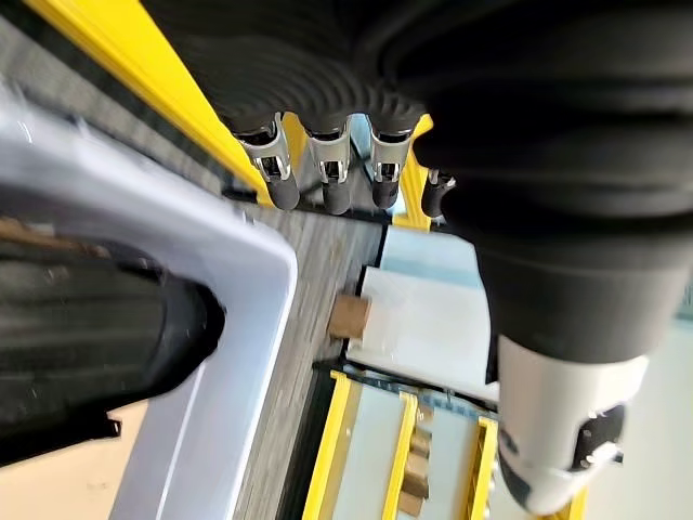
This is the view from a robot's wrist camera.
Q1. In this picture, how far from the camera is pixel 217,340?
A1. 39.3 cm

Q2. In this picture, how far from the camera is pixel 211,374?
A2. 39.7 cm

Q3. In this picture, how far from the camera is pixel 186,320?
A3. 35.1 cm

